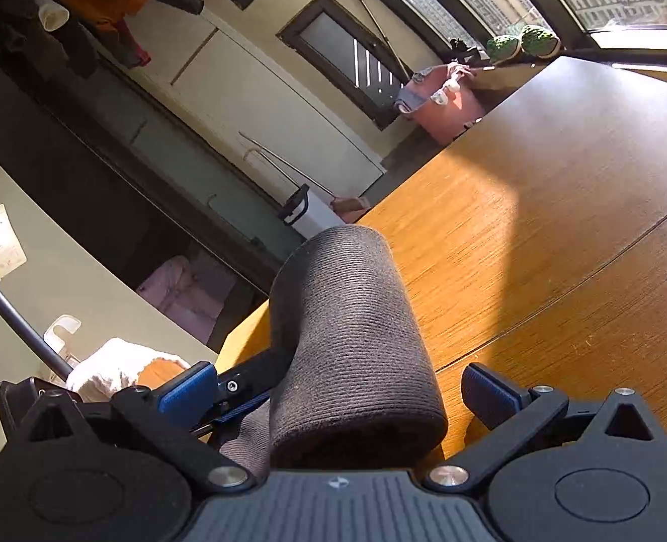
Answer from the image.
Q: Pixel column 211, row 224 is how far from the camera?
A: about 1.70 m
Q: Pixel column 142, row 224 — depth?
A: about 1.88 m
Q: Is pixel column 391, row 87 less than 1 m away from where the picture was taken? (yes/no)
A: no
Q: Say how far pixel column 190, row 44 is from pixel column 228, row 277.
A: about 1.67 m
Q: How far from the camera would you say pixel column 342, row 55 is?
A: about 2.23 m
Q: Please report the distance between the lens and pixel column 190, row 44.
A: about 2.09 m
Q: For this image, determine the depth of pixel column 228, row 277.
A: about 2.56 m
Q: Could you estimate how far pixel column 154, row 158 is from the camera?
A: about 2.00 m
